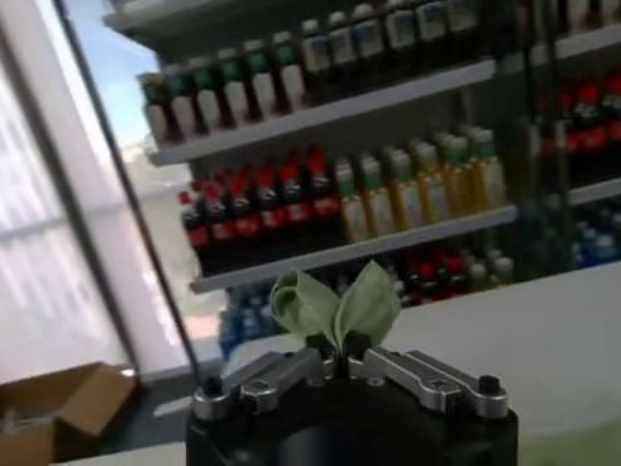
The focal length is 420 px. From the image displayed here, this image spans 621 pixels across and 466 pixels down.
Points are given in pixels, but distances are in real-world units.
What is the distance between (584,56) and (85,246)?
1.989 m

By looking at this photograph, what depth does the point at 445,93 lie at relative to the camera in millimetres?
1323

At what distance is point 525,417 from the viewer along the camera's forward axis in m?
0.366

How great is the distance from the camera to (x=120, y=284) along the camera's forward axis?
1.889 m

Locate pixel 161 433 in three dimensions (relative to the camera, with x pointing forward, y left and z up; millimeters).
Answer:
(1637, 593, -795)

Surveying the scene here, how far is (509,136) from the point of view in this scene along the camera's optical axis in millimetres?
1016

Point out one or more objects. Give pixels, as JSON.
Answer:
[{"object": "green fabric", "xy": [337, 305]}]

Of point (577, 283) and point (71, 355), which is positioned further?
point (71, 355)

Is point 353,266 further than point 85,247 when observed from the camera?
No

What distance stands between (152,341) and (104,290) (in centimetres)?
32.4

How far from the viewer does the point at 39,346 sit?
199.6cm

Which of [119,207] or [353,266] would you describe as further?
[119,207]

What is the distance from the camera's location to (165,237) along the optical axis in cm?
175.7

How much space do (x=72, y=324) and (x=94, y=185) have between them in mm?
697

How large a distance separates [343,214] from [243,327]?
0.459 metres

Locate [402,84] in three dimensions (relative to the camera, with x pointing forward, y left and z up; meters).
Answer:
(1.006, -0.222, 0.357)

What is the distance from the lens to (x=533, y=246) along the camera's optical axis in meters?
1.044

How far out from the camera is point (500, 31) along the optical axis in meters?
0.942
